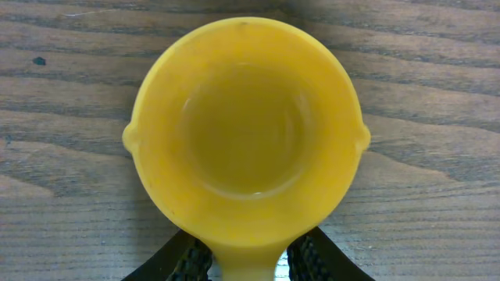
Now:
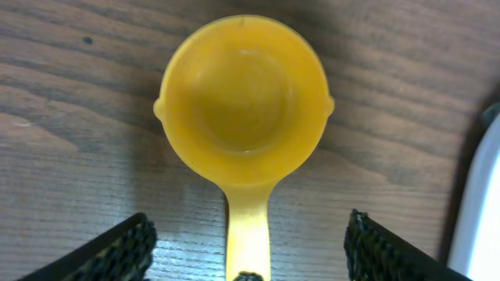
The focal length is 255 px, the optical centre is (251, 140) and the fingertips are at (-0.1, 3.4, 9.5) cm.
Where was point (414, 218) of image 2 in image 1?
[494, 222]
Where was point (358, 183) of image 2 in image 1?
[409, 187]
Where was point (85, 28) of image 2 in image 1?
[34, 47]
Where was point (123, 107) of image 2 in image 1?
[98, 136]
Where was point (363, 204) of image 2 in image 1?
[419, 212]
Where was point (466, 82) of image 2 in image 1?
out of view
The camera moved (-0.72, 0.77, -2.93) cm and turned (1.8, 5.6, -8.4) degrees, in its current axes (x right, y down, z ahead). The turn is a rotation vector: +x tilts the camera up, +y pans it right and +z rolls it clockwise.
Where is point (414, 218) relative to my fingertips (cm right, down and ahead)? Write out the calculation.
Same point in image 1: (494, 222)
Lens distortion: small
Without the rotation = (494, 222) rotated by (-1.8, -5.6, 8.4) degrees = (439, 255)
Parallax in y = 255 - 218 = 37 px
Pixels from centre = 255 - 140 = 115 px
Depth = (focal length · move down - pixels from centre · move ahead) / parallax = (255 · 0.77 - 115 · (-2.93)) / 37 = (196.35 - (-336.95)) / 37 = 533.3 / 37 = 14.4 cm
Right of the camera = (x - centre x) · depth / focal length = (414 - 251) · 14.4 / 255 = 9.2 cm
Down from the camera = (y - centre y) · depth / focal length = (218 - 140) · 14.4 / 255 = 4.4 cm
From the fingertips = (right, down, depth) - fingertips = (9.2, 4.4, 14.4) - (-0.1, 3.4, 9.5) = (9.3, 1.0, 4.9) cm
Between the fingers? no
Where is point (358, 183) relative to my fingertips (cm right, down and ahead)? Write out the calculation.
Same point in image 1: (409, 187)
Lens distortion: small
Without the rotation = (409, 187) rotated by (-1.8, -5.6, 8.4) degrees = (369, 213)
Parallax in y = 213 - 183 = 30 px
Pixels from centre = 213 - 140 = 73 px
Depth = (focal length · move down - pixels from centre · move ahead) / parallax = (255 · 0.77 - 73 · (-2.93)) / 30 = (196.35 - (-213.89)) / 30 = 410.24 / 30 = 13.7 cm
Right of the camera = (x - centre x) · depth / focal length = (358 - 251) · 13.7 / 255 = 5.7 cm
Down from the camera = (y - centre y) · depth / focal length = (183 - 140) · 13.7 / 255 = 2.3 cm
From the fingertips = (right, down, depth) - fingertips = (5.7, 2.3, 13.7) - (-0.1, 3.4, 9.5) = (5.8, -1.1, 4.2) cm
Between the fingers? no
